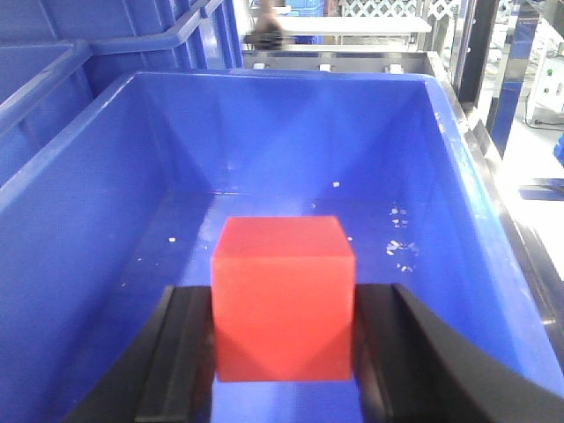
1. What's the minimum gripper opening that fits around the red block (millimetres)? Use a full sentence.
From the image, the width of the red block is estimated at 34 millimeters.
